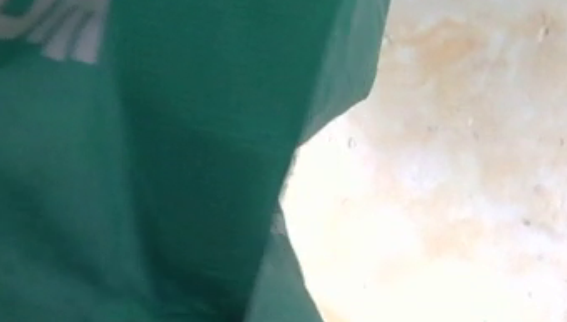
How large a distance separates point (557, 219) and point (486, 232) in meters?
0.02

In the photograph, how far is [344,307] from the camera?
0.974 ft

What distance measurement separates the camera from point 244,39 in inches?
2.69

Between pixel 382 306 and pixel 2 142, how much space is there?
0.24m

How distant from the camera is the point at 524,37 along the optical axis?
259 millimetres

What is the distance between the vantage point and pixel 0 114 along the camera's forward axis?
0.07 m

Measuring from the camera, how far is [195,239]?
7.6 centimetres

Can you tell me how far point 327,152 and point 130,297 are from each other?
20.9 centimetres

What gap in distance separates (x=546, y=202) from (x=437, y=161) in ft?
0.13

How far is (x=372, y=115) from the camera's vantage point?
27.6 centimetres

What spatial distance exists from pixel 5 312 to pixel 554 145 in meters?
0.23

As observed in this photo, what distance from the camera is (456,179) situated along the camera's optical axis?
275 millimetres

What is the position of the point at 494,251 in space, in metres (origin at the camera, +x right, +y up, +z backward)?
(0.076, -0.034, -0.278)

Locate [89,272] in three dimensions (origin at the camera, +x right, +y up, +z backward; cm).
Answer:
(-2.1, -1.2, -7.6)

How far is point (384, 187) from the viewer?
0.28 m

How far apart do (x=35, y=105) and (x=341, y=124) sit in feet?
0.71

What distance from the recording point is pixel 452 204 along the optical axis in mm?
277

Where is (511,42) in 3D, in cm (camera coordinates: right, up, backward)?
(7.3, 3.8, -26.0)
